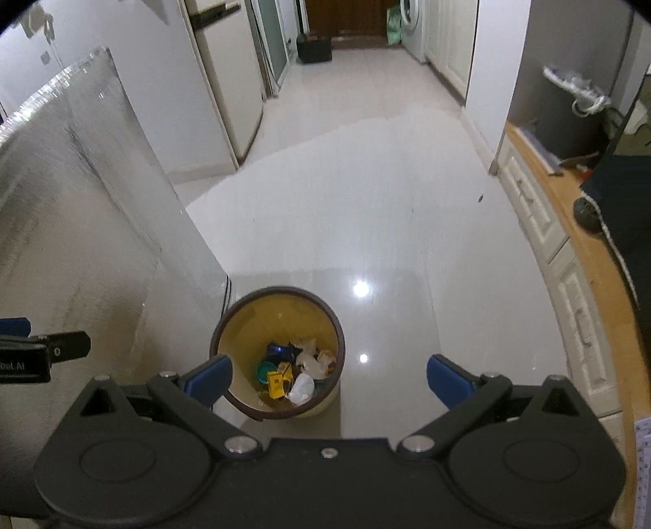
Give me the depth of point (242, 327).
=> It's roughly 23.5 in from the lens.
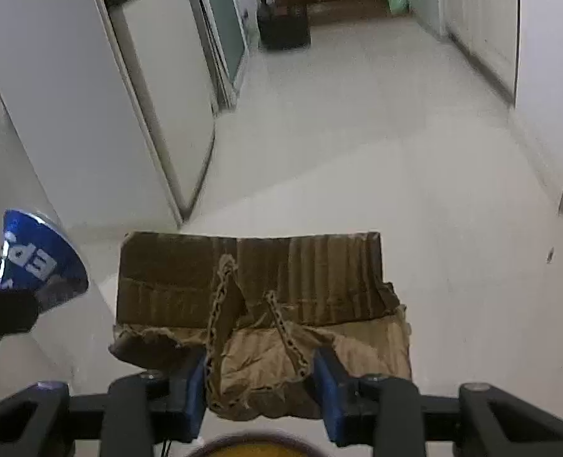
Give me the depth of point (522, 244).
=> It's roughly 40.4 in from the lens.
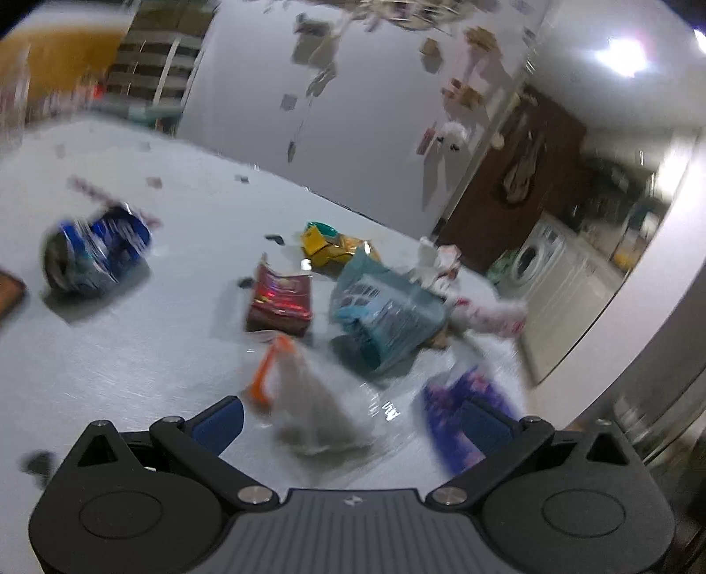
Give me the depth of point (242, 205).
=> It's roughly 17.9 in from the lens.
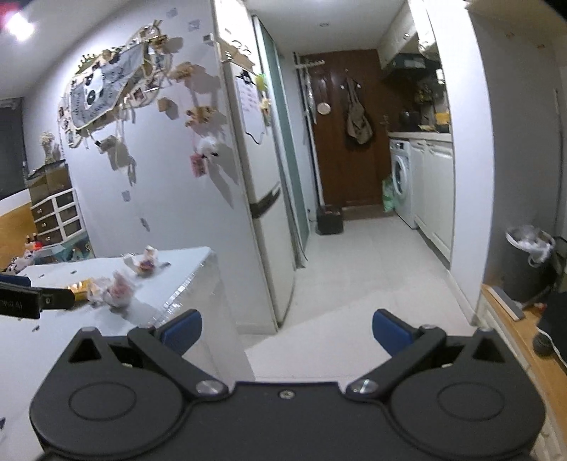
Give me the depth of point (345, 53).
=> It's roughly 94.2 in from the lens.
